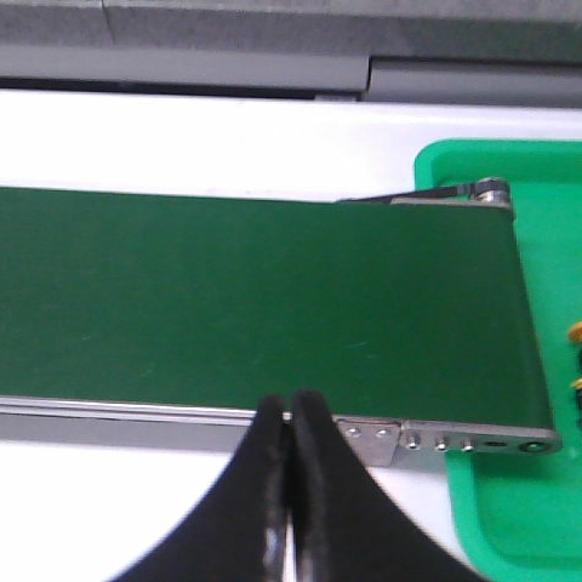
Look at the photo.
31 cm forward along the gripper axis — would that still leave it short of the green tray at (x=577, y=514)? No
For a straight-on approach to the green tray at (x=577, y=514), what lateral and vertical repositioning does the gripper need first (centimetres)? 15.8 cm to the right / 17.4 cm down
